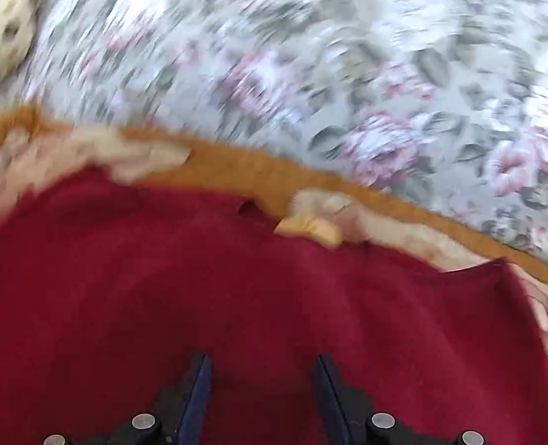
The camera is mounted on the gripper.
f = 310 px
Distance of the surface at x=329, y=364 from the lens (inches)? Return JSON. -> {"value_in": 3.9}
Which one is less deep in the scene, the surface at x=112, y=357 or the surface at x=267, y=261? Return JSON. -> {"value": "surface at x=112, y=357"}
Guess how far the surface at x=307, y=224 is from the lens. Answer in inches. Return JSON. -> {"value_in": 8.6}
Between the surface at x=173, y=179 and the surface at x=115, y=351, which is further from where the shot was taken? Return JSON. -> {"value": "surface at x=173, y=179"}
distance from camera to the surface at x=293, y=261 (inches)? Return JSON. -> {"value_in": 6.1}
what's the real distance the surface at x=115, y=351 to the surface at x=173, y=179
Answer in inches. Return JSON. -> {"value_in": 8.1}
